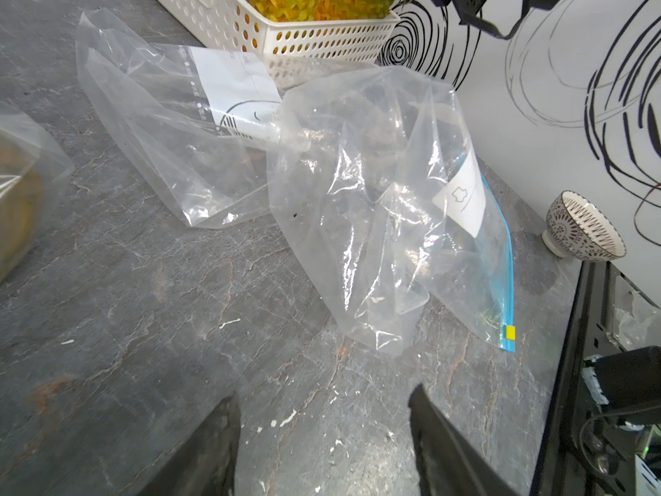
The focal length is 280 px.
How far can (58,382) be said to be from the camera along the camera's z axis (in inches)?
5.81

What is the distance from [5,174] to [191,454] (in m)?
0.134

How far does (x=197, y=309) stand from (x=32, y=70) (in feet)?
0.857

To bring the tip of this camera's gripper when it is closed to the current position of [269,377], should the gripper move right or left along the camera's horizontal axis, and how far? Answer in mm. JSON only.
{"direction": "left", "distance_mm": 40}

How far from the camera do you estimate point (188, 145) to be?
0.211 m

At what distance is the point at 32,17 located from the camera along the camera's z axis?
273 millimetres

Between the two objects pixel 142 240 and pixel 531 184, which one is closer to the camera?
pixel 142 240

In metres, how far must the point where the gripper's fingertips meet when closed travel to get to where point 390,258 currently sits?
0.102

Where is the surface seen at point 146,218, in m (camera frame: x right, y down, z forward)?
(-0.146, -0.021, 0.215)

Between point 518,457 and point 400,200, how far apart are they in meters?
0.235

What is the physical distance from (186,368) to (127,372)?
0.105 feet

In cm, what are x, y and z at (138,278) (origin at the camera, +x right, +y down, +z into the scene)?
(-13.5, 2.0, 19.0)

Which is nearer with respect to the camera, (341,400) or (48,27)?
(341,400)

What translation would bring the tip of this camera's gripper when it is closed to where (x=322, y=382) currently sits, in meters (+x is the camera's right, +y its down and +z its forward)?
(-0.004, 0.043, 0.111)

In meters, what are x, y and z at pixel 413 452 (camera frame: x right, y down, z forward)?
(0.061, 0.142, 0.206)

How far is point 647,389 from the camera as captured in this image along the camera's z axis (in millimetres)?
270

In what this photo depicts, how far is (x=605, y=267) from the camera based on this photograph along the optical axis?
1.639ft

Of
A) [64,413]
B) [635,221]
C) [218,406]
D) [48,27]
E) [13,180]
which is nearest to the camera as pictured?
[218,406]

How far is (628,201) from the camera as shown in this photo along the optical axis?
470 millimetres

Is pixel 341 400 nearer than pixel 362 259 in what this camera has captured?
No

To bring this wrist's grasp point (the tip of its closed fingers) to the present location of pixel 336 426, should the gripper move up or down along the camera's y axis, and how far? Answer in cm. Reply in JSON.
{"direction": "down", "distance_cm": 6.6}

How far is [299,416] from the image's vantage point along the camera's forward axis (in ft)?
0.617

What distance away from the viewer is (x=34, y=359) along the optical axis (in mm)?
148

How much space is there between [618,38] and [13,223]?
2.253ft

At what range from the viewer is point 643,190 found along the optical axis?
0.456 meters

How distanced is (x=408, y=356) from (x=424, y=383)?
2.3 cm

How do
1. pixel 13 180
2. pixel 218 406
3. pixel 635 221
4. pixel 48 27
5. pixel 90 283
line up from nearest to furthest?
pixel 218 406 → pixel 13 180 → pixel 90 283 → pixel 48 27 → pixel 635 221
